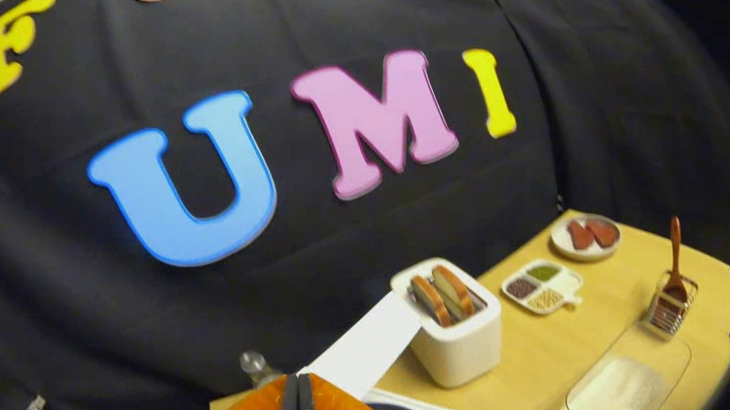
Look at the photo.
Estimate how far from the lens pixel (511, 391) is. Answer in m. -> roughly 0.370 m
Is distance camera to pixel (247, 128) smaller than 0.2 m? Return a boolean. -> false
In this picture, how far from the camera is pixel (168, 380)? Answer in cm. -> roughly 48.1 cm
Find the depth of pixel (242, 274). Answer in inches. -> roughly 21.4 in
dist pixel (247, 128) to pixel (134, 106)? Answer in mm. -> roughly 223 mm
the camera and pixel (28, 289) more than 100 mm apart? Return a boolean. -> true
